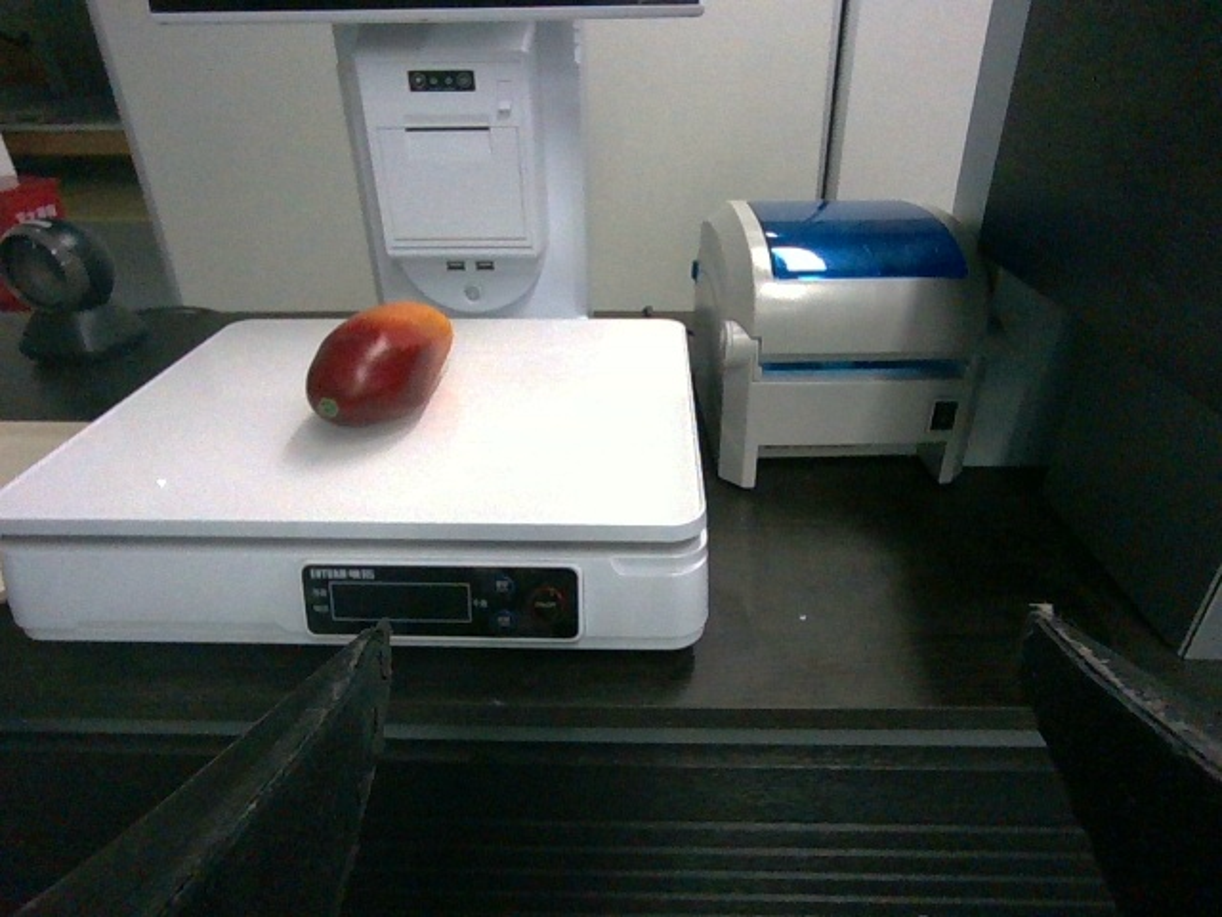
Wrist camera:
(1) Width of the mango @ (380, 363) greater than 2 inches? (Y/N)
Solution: Y
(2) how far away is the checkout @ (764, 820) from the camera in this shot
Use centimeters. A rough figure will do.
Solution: about 40 centimeters
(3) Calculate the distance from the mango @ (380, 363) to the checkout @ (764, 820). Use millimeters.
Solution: about 313 millimeters
